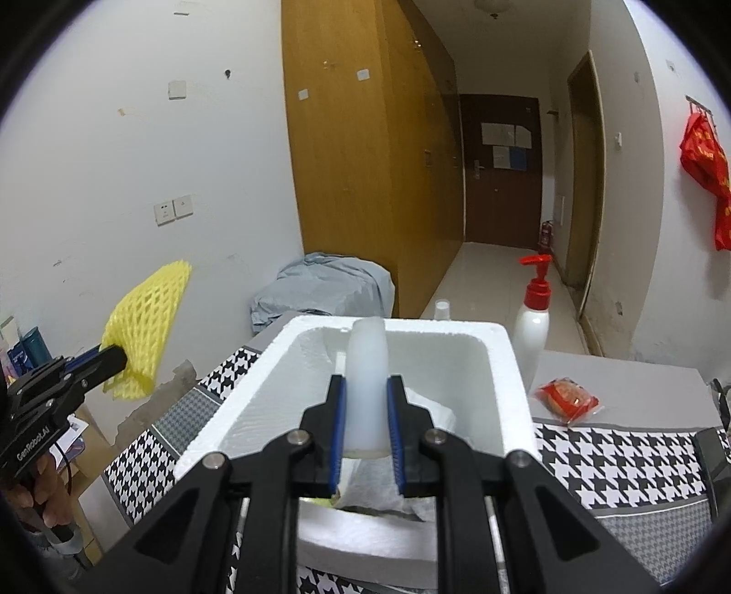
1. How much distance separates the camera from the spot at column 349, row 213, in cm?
about 140.3 centimetres
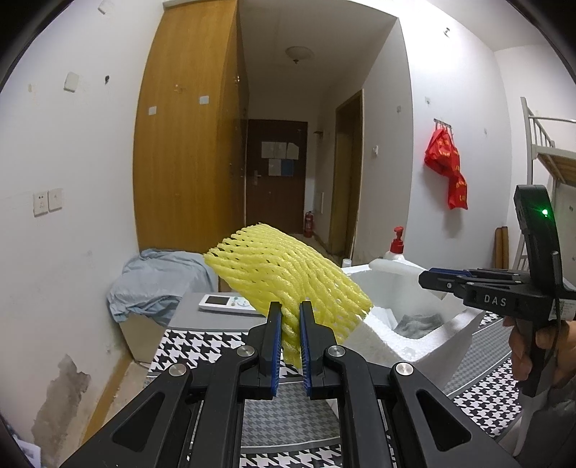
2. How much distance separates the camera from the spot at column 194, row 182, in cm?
about 122.7 centimetres
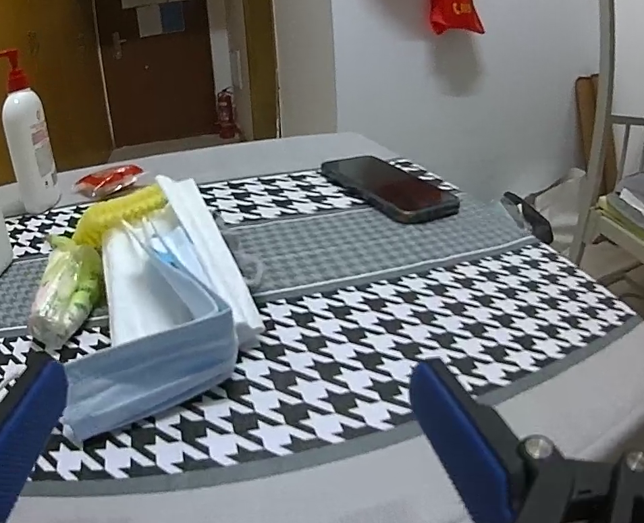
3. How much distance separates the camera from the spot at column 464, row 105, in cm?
about 154.1 centimetres
